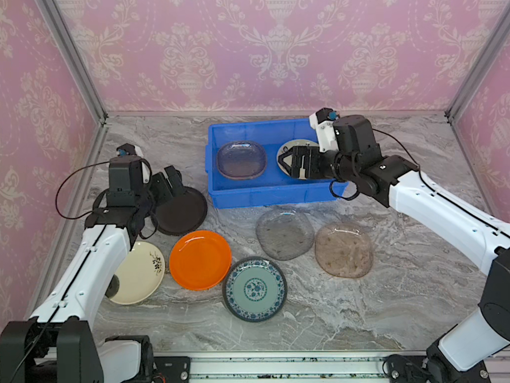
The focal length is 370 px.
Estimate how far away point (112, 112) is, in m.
1.280
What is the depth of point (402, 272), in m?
0.894
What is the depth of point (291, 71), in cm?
114.2
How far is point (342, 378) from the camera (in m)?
0.767
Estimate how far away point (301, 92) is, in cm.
120.6
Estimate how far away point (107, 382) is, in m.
0.541
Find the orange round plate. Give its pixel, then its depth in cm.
(200, 260), 90.6 cm
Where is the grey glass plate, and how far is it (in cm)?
(284, 234), 95.7 cm
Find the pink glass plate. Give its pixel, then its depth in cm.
(239, 160), 109.1 cm
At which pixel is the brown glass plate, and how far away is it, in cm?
(342, 251), 93.1 cm
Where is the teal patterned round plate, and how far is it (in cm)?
(255, 289), 86.6 cm
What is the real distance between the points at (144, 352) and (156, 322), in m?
0.158
